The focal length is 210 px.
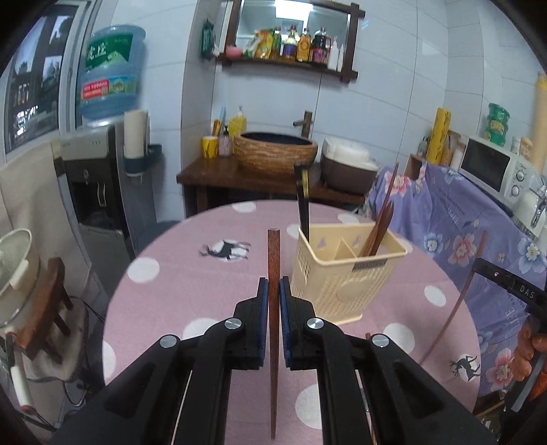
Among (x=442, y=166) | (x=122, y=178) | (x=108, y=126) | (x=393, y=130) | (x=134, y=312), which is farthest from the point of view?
(x=393, y=130)

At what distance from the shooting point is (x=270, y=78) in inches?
36.83

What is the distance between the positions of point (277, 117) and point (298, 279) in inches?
41.60

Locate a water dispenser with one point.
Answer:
[99,178]

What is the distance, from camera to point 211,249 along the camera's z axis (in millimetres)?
430

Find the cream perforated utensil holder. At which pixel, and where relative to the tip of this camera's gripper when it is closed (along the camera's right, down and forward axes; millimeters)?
[342,277], offset (78, 20, 95)

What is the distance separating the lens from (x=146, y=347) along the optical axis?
0.225 metres

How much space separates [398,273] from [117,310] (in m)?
0.587

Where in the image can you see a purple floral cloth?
[461,223]

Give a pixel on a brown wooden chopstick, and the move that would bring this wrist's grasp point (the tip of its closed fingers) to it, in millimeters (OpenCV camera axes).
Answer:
[272, 260], offset (0, -17, -12)

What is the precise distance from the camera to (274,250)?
0.117m

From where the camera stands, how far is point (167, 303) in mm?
300

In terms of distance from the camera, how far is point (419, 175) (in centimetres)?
96.1

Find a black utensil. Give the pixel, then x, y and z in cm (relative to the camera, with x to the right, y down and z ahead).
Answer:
[302,202], at (3.3, -3.1, 23.7)

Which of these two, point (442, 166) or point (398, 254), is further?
point (442, 166)

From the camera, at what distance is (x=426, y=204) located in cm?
82.7

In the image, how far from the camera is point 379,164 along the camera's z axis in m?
0.941

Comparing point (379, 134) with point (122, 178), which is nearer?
point (122, 178)

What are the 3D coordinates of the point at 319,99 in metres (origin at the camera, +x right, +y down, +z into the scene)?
(0.257, -0.726, 0.994)

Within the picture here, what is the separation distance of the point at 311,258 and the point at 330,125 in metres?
1.103

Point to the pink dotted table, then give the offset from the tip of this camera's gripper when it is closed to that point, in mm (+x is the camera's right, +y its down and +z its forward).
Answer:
(191,291), offset (-142, 72, 202)

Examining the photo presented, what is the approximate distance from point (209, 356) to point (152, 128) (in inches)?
37.71

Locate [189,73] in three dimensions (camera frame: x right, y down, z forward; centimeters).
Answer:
(-35.0, -64.9, 64.1)
